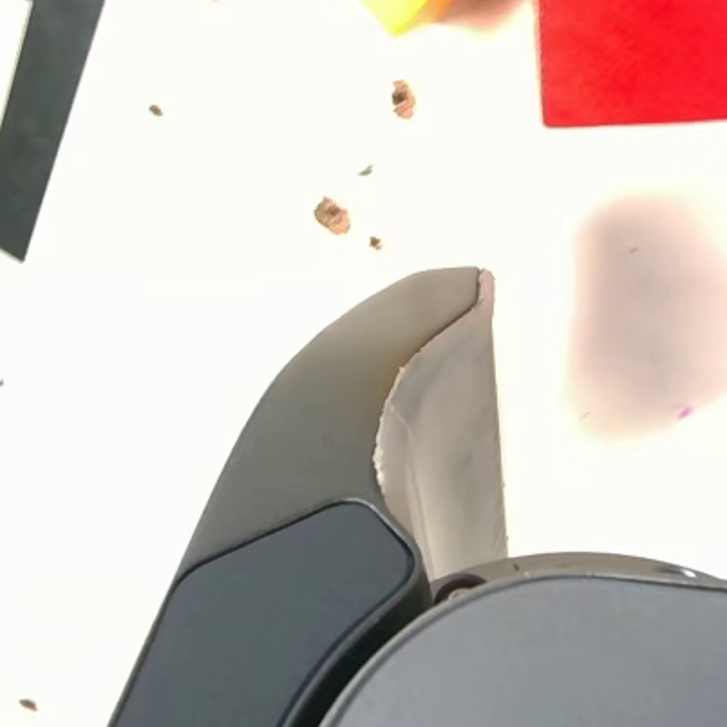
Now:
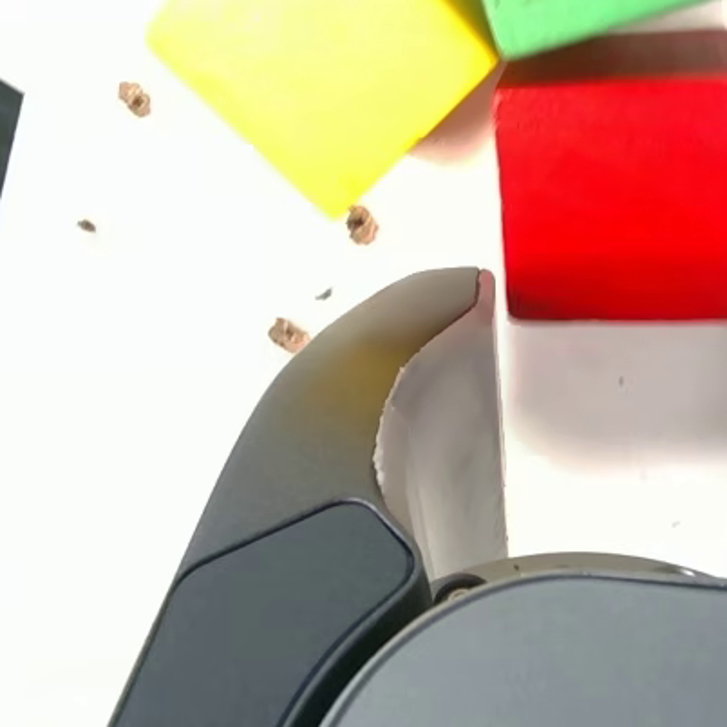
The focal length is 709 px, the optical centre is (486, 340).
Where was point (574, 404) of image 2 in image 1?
[594, 276]
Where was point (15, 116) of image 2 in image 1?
[100, 5]
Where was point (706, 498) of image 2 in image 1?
[718, 374]
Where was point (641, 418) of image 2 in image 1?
[656, 288]
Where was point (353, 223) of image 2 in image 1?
[397, 98]
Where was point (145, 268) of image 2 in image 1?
[205, 151]
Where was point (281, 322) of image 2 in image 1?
[325, 202]
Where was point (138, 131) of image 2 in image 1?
[211, 14]
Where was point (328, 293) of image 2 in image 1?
[368, 170]
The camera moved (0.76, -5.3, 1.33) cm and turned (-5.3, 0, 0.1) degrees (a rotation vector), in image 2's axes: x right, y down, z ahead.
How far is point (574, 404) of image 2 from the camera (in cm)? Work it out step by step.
Match in image 1: (594, 276)
Lens distortion: small
Without the rotation = (594, 276) rotated by (5.3, 0, -0.1) degrees = (595, 209)
Disparity in y = 209 - 404 = -195 px
Pixels from centre = 209 - 340 = -131 px
Depth = (focal length * move down - pixels from centre * move ahead) / disparity = (709 * (-5.3) - (-131) * 1.33) / (-195) = (-3757.7 - (-174.23)) / (-195) = -3583.47 / (-195) = 18.4 cm
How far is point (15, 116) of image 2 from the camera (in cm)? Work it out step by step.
Match in image 1: (100, 5)
Lens distortion: small
Without the rotation = (100, 5) rotated by (5.3, 0, -0.1) degrees = (80, -78)
Disparity in y = -78 - 116 = -194 px
Pixels from centre = -78 - 340 = -418 px
Depth = (focal length * move down - pixels from centre * move ahead) / disparity = (709 * (-5.3) - (-418) * 1.33) / (-194) = (-3757.7 - (-555.94)) / (-194) = -3201.76 / (-194) = 16.5 cm
